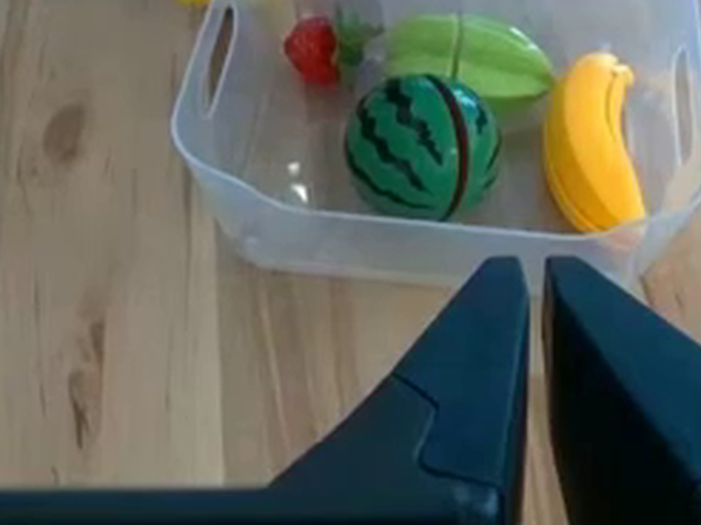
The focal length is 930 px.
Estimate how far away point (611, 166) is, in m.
0.388
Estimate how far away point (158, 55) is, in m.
0.457
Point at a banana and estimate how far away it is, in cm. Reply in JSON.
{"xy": [591, 141], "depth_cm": 39.0}
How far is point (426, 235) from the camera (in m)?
0.349
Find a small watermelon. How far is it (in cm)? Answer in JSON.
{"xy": [417, 149], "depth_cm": 38.3}
